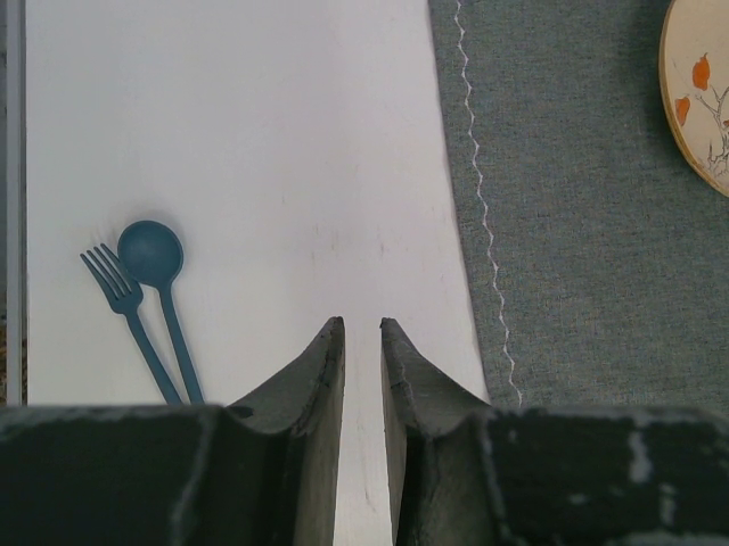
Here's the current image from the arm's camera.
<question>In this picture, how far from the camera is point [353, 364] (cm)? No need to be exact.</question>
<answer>I'd say 31cm.</answer>
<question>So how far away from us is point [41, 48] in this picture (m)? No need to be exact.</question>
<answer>Roughly 0.33m from the viewpoint.</answer>
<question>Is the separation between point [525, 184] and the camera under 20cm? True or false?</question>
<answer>False.</answer>
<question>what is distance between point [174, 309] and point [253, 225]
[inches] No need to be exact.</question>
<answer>About 3in, straight-line.</answer>
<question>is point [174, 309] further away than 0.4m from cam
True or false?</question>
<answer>False.</answer>
